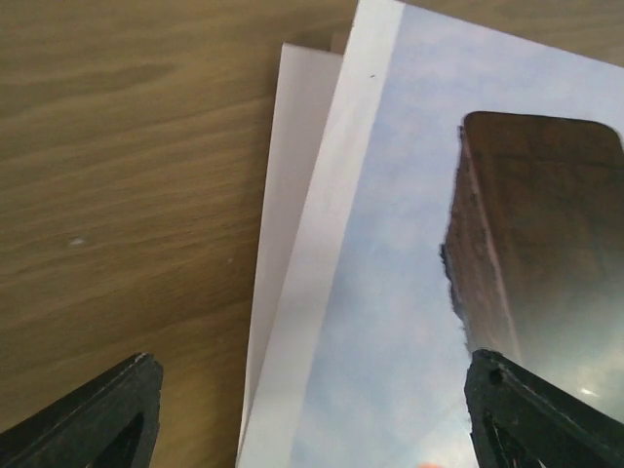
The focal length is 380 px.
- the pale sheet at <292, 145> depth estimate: 16.4 centimeters
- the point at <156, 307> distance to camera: 13.9 centimeters
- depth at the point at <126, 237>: 14.2 centimeters
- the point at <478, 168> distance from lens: 16.1 centimeters
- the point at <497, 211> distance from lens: 15.8 centimeters
